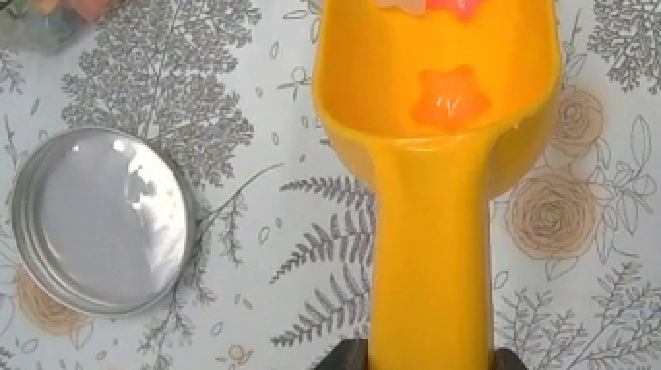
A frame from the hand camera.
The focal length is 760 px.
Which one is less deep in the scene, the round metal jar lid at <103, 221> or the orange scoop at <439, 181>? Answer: the orange scoop
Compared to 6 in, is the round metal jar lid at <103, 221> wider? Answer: no
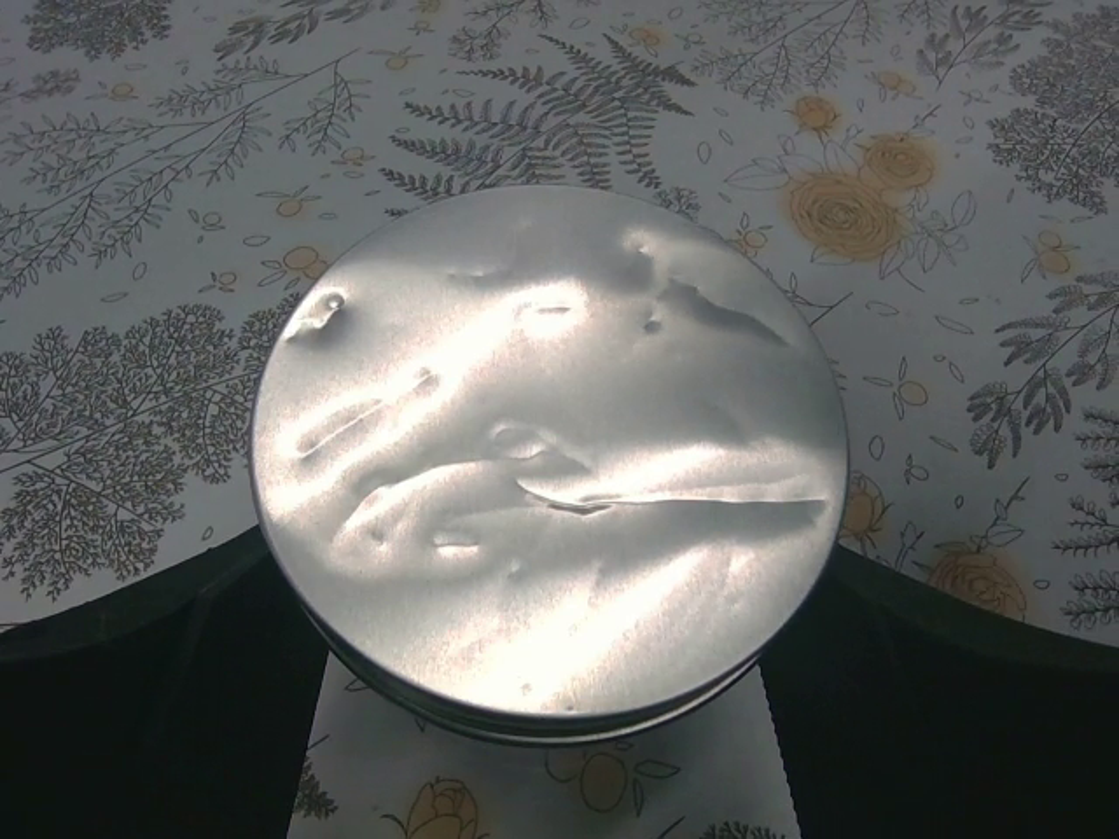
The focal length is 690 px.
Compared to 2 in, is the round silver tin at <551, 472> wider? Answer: yes
